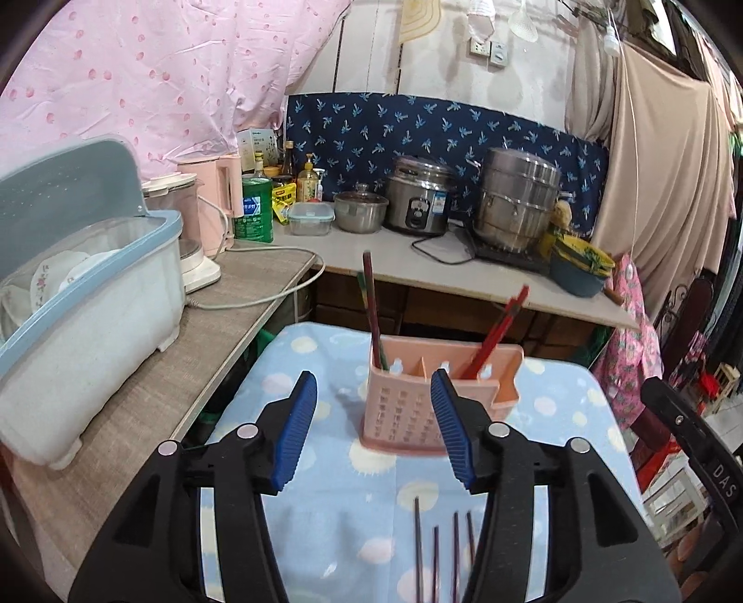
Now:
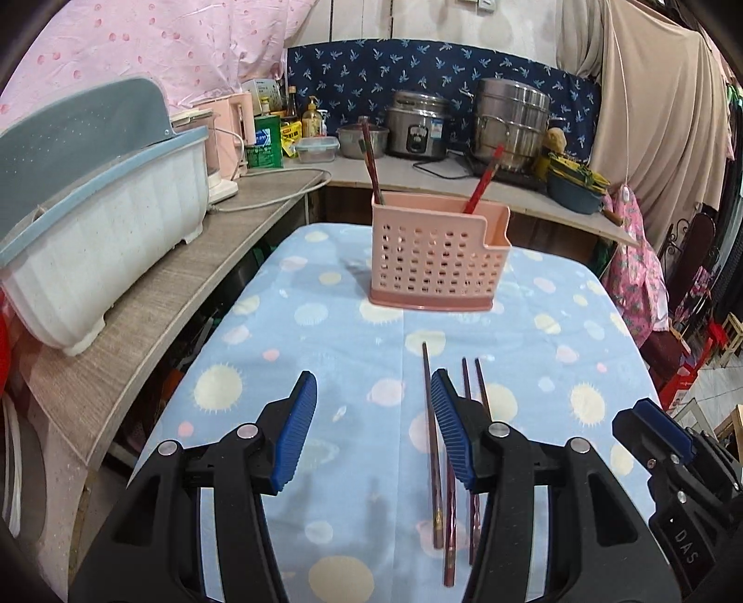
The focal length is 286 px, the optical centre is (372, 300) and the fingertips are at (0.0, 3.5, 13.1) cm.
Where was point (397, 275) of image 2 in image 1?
[392, 429]
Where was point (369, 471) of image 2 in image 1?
out of view
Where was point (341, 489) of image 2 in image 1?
out of view
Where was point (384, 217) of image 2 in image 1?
[384, 382]
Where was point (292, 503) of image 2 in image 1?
out of view
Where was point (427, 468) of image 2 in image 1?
[413, 599]
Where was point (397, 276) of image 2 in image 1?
[392, 429]
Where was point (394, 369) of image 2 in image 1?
[385, 527]
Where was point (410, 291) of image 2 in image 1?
[405, 441]
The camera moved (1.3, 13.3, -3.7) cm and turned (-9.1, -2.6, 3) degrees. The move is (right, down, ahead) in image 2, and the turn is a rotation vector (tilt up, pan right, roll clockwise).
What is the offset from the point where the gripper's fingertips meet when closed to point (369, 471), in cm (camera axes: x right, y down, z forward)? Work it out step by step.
Same point in image 1: out of view, so can't triangulate
Depth ≈ 22.9 cm
Right of the camera ≈ -0.2 cm
Down from the camera ≈ 15.7 cm
Offset = (right, down, depth) − fingertips = (-0.2, 15.7, 22.9) − (0.0, 3.5, 13.1) = (-0.2, 12.2, 9.8) cm
Between the fingers? no
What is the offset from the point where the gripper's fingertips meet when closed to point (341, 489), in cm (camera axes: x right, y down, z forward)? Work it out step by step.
Same point in image 1: out of view, so can't triangulate
Depth ≈ 21.5 cm
Right of the camera ≈ -2.8 cm
Down from the camera ≈ 16.9 cm
Offset = (right, down, depth) − fingertips = (-2.8, 16.9, 21.5) − (0.0, 3.5, 13.1) = (-2.8, 13.4, 8.4) cm
Between the fingers? no
